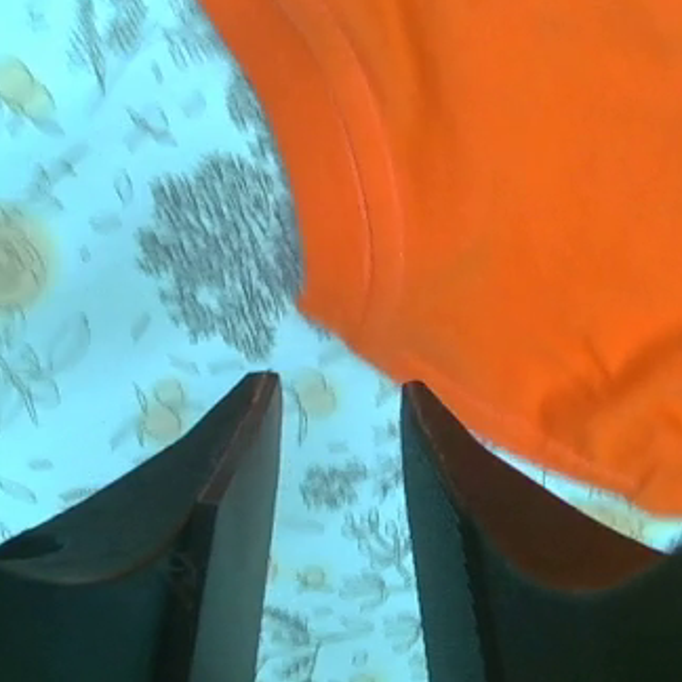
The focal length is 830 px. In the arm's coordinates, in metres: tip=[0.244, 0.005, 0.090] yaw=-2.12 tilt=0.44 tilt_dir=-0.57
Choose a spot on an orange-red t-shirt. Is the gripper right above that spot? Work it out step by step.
Orange-red t-shirt: at (640, 74)
Going straight down, the gripper lands at: (334, 234)
Error right in the image ≈ 0.076 m
Error up in the image ≈ 0.043 m
Image right, in the arm's axes = (cos(yaw), sin(yaw)) = (cos(-2.12), sin(-2.12)) = (-0.522, -0.853)
Image up, in the arm's axes = (-sin(yaw), cos(yaw)) = (0.853, -0.522)
Move = error right × image right + error up × image up = 0.076 × (-0.522, -0.853) + 0.043 × (0.853, -0.522) = (-0.003, -0.087) m
New position = tip + move = (0.244, 0.005) + (-0.003, -0.087) = (0.241, -0.082) m
Distance to move = √((-0.003)² + (-0.087)²) = 0.087 m
Lined up (within 0.02 m)? 0.087 ≥ 0.02, so no
